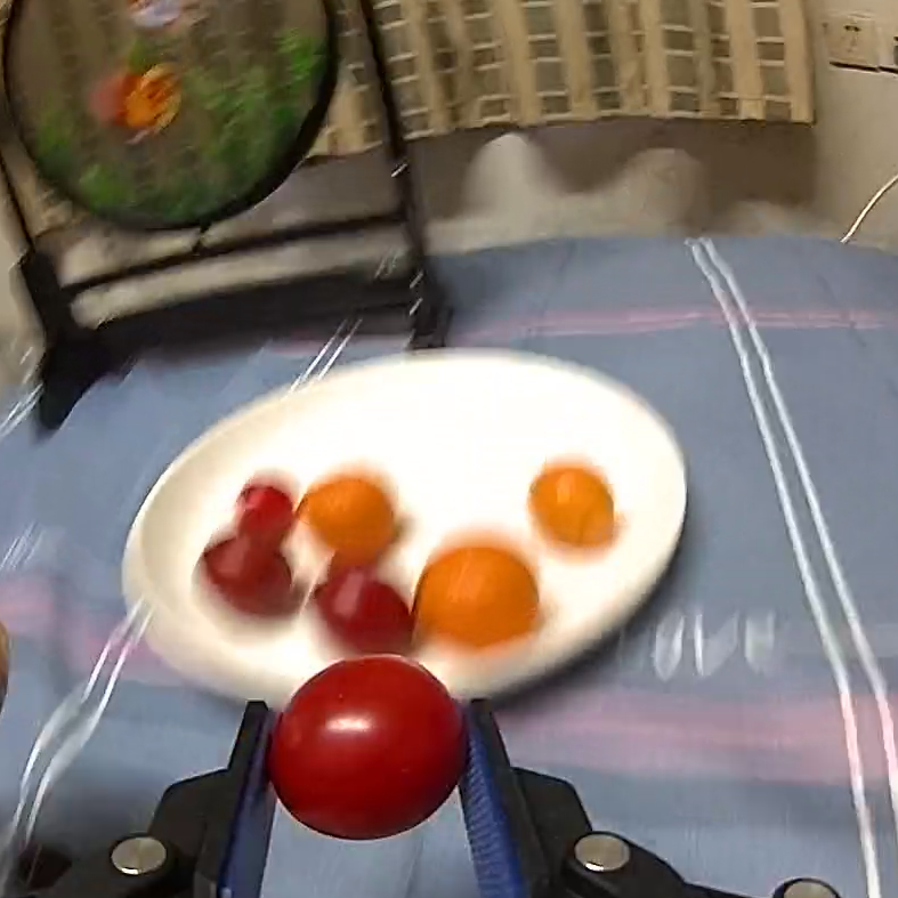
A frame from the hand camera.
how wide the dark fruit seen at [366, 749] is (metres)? 0.031 m
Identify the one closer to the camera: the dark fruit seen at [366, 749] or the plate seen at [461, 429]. The dark fruit
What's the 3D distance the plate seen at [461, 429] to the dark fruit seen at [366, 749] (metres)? 0.301 m
